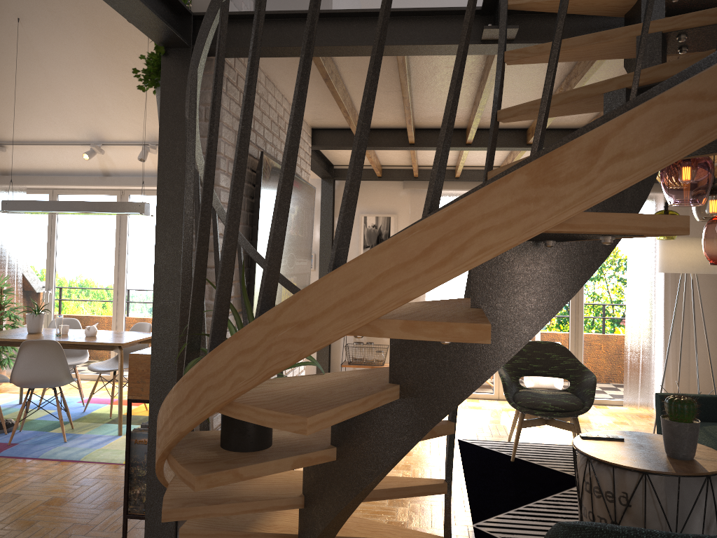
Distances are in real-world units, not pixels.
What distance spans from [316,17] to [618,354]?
6166 millimetres

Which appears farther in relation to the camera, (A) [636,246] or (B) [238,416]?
(A) [636,246]

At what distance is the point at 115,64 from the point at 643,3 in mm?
5104

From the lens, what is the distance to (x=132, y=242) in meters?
7.31

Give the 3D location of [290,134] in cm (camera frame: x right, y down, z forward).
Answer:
(-16, -26, 148)

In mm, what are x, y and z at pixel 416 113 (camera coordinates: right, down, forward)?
(401, -893, 4304)

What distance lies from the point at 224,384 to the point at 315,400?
0.23m

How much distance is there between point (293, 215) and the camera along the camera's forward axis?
3813 millimetres

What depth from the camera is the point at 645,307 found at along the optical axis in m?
6.39

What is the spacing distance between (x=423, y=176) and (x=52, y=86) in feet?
12.7

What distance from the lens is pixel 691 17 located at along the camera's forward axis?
1909mm

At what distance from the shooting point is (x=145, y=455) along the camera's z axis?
317 cm

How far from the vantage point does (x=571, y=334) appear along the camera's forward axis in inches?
264

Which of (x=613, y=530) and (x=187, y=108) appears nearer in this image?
(x=613, y=530)

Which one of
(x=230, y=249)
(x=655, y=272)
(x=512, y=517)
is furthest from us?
(x=655, y=272)

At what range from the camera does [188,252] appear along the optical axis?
1980mm

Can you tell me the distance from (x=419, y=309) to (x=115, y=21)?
5.14 m

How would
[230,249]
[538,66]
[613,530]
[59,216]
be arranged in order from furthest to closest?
[59,216] → [538,66] → [230,249] → [613,530]

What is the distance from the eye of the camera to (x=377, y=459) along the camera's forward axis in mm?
1798

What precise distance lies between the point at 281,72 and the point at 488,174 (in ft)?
5.41

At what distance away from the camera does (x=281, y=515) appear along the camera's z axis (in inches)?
98.5

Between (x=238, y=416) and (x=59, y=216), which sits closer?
(x=238, y=416)

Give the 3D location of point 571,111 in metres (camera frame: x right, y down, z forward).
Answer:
(0.72, -0.44, 2.09)
